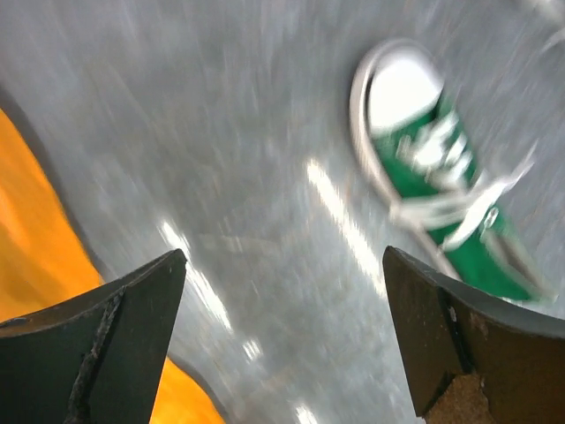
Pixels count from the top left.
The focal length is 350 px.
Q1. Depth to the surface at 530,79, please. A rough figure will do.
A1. 14 inches.

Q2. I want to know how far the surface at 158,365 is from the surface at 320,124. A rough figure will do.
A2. 10 inches.

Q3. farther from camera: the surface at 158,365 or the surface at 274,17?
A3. The surface at 274,17.

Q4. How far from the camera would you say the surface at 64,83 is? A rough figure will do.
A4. 10 inches.

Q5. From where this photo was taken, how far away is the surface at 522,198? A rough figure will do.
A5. 15 inches.

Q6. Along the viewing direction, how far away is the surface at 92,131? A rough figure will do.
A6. 11 inches.

